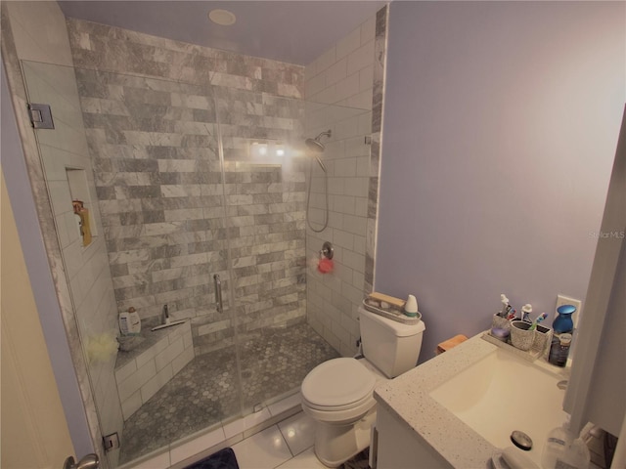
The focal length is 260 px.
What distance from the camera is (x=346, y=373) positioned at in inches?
61.6

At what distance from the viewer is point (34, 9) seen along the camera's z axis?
1216 mm

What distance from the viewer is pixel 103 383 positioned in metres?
1.45

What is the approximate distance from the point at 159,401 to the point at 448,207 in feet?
7.69

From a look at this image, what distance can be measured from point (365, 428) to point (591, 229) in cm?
152

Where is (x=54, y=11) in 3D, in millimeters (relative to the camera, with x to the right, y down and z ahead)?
(-1457, -1259, 1463)

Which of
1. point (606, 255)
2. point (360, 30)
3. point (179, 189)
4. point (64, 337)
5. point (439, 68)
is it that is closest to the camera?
point (606, 255)

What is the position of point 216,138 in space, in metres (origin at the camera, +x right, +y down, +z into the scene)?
(-0.79, -0.79, 2.12)

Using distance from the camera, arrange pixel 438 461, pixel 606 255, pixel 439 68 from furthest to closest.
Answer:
pixel 439 68
pixel 438 461
pixel 606 255

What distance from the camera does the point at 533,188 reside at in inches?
43.1

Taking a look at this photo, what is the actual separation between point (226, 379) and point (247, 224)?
128 centimetres

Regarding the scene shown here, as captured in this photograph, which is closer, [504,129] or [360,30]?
[504,129]

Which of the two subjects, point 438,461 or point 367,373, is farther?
point 367,373

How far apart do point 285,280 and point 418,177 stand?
5.30 ft

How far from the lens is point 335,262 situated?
7.63ft

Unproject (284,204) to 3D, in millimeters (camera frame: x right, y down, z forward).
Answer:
(-274, -283, 2465)

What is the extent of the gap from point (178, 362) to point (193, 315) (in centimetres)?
37

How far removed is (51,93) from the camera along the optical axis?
122cm

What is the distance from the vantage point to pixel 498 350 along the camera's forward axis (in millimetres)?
1118

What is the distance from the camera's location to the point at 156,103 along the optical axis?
75.1 inches

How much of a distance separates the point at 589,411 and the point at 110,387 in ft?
6.94

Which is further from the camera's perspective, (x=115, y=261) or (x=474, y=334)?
(x=115, y=261)

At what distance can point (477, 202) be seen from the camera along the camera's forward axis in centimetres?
128
